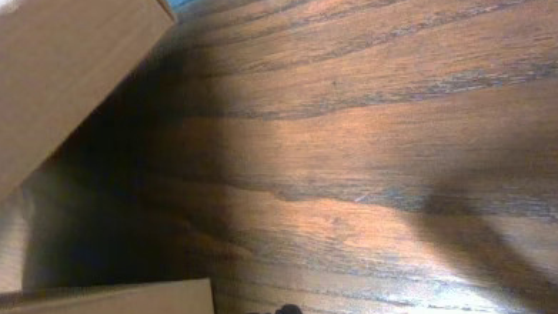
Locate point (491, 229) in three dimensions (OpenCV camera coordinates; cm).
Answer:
(5.0, 1.7, 10.9)

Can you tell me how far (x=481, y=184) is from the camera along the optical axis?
4.37 inches

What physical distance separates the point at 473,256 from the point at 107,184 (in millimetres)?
171

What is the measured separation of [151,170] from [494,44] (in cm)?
14.2

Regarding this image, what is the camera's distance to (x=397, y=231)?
125 mm

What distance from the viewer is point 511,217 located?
10.7 centimetres

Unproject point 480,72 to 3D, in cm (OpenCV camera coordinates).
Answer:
(4.8, -2.0, 11.2)

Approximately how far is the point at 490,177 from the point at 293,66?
0.069 m

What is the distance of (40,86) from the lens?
124 millimetres

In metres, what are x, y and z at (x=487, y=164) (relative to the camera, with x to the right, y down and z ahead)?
(0.049, 0.002, 0.110)

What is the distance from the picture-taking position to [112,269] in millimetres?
219

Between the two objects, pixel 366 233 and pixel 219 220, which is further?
pixel 219 220

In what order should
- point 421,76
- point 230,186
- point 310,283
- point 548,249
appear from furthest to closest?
point 230,186, point 310,283, point 421,76, point 548,249

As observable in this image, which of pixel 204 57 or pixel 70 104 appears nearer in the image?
pixel 70 104

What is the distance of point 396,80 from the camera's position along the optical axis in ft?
0.415

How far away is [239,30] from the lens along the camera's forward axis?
0.547ft

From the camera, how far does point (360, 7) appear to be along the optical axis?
0.442ft

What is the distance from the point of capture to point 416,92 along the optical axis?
123 millimetres

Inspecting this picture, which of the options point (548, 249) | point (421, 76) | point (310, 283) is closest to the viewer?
point (548, 249)

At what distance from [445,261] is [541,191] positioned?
0.028 meters

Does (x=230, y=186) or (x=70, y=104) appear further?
(x=230, y=186)
